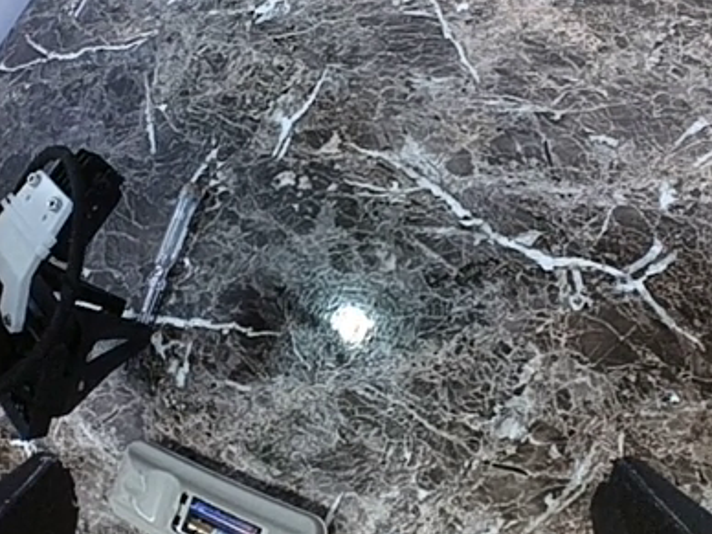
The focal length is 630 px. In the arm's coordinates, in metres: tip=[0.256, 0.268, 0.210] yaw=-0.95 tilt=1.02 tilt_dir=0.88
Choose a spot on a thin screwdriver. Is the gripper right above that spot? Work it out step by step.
Thin screwdriver: pixel (171, 244)
Where the gripper would land: (513, 500)
Error right in the picture ≈ -0.205 m
Error up in the picture ≈ 0.167 m
Picture right, in the arm's axes = (cos(yaw), sin(yaw)) = (cos(-0.95), sin(-0.95)) = (0.582, -0.813)
Picture up, in the arm's axes = (-sin(yaw), cos(yaw)) = (0.813, 0.582)
Move = error right × picture right + error up × picture up = -0.205 × (0.582, -0.813) + 0.167 × (0.813, 0.582) = (0.016, 0.264) m
New position = tip + move = (0.256, 0.268) + (0.016, 0.264) = (0.272, 0.532) m
Length of the move = √(0.016² + 0.264²) = 0.264 m
Lined up (within 0.02 m)? 0.264 ≥ 0.02, so no
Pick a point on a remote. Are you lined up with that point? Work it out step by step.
Remote: pixel (226, 531)
Where the gripper would land: (513, 500)
Error right in the picture ≈ -0.141 m
Error up in the picture ≈ -0.013 m
Picture right, in the arm's axes = (cos(yaw), sin(yaw)) = (cos(-0.95), sin(-0.95)) = (0.582, -0.813)
Picture up, in the arm's axes = (-sin(yaw), cos(yaw)) = (0.813, 0.582)
Move = error right × picture right + error up × picture up = -0.141 × (0.582, -0.813) + (-0.013) × (0.813, 0.582) = (-0.093, 0.107) m
New position = tip + move = (0.256, 0.268) + (-0.093, 0.107) = (0.163, 0.375) m
Length of the move = √((-0.093)² + 0.107²) = 0.142 m
Lined up (within 0.02 m)? 0.142 ≥ 0.02, so no
